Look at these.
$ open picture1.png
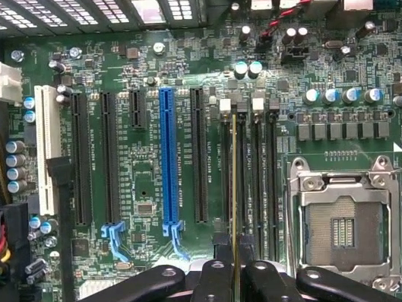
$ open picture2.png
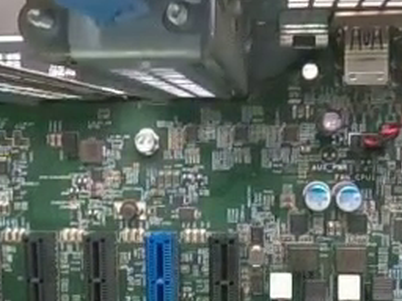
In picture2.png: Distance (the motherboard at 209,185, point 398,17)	8 centimetres.
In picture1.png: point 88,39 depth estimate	21 centimetres.
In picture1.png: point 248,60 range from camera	20 centimetres.
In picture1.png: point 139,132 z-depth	21 centimetres.
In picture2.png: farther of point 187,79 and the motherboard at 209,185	The motherboard at 209,185.
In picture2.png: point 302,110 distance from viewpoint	20 centimetres.
